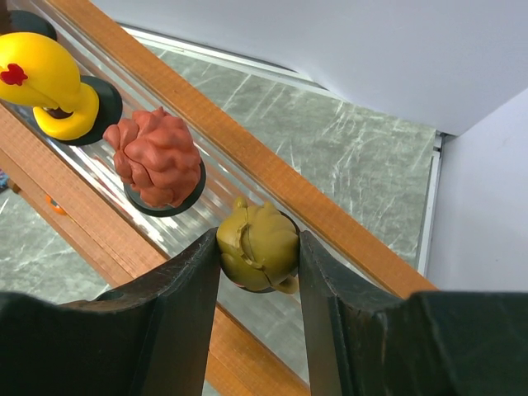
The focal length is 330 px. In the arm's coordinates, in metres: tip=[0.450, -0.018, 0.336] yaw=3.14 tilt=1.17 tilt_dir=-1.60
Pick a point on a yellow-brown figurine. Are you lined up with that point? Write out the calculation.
Yellow-brown figurine: pixel (257, 238)
Spot straight below the gripper: (258, 236)
Error right in the image ≈ -0.001 m
Error up in the image ≈ -0.007 m
Image right, in the arm's axes = (cos(yaw), sin(yaw)) = (cos(3.14), sin(3.14)) = (-1.000, 0.002)
Image up, in the arm's axes = (-sin(yaw), cos(yaw)) = (-0.002, -1.000)
Move = error right * image right + error up * image up = -0.001 * (-1.000, 0.002) + (-0.007) * (-0.002, -1.000) = (0.001, 0.007) m
Goal = tip + move = (0.450, -0.018) + (0.001, 0.007) = (0.451, -0.011) m
Length of the move = sqrt(0.001^2 + 0.007^2) = 0.007 m
Lined up (within 0.02 m)? 0.007 < 0.02, so yes
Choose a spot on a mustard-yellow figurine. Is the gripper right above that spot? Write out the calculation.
Mustard-yellow figurine: pixel (76, 106)
Spot straight below the gripper: (258, 236)
Error right in the image ≈ -0.097 m
Error up in the image ≈ 0.068 m
Image right, in the arm's axes = (cos(yaw), sin(yaw)) = (cos(3.14), sin(3.14)) = (-1.000, 0.002)
Image up, in the arm's axes = (-sin(yaw), cos(yaw)) = (-0.002, -1.000)
Move = error right * image right + error up * image up = -0.097 * (-1.000, 0.002) + 0.068 * (-0.002, -1.000) = (0.097, -0.068) m
Goal = tip + move = (0.450, -0.018) + (0.097, -0.068) = (0.547, -0.086) m
Length of the move = sqrt(0.097^2 + (-0.068)^2) = 0.118 m
Lined up (within 0.02 m)? 0.118 >= 0.02, so no
